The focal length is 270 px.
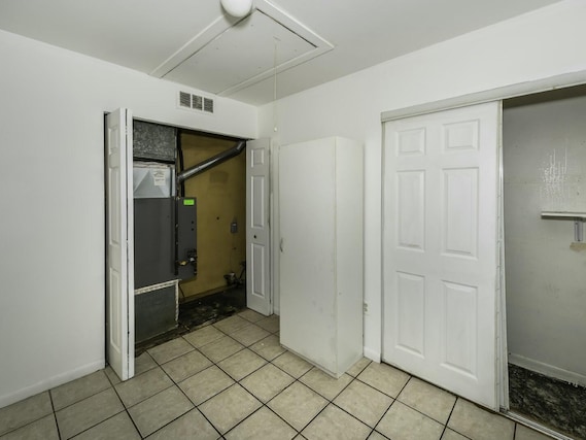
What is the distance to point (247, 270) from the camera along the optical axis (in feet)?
12.2

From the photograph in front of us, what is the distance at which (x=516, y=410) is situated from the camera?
183 centimetres

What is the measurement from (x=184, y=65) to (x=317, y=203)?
5.60 ft

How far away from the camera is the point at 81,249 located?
7.80 feet

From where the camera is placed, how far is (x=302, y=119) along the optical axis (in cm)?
304

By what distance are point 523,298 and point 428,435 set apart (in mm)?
1519

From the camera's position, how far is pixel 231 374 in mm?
2327

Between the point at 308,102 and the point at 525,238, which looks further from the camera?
the point at 308,102

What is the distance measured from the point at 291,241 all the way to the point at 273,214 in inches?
38.0

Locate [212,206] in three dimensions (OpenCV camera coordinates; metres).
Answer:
(-1.22, -0.21, 4.26)

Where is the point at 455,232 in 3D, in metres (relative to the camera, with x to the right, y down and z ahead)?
(1.22, 0.09, 1.99)

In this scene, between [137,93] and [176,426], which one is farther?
[137,93]

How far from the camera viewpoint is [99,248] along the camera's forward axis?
246cm

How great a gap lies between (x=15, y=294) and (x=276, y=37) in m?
2.68

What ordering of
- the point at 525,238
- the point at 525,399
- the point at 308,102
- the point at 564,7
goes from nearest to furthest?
the point at 564,7 → the point at 525,399 → the point at 525,238 → the point at 308,102

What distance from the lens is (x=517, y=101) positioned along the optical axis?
223cm

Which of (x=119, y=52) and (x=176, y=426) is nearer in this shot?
(x=176, y=426)

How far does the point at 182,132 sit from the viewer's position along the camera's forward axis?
3.76 metres

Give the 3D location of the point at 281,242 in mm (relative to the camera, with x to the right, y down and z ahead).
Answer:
(-102, 217, 2631)

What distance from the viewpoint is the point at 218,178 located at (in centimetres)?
430

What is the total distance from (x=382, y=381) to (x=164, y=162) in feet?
10.1

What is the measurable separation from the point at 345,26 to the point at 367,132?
86 cm

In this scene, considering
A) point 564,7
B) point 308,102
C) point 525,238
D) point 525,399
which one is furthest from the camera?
point 308,102
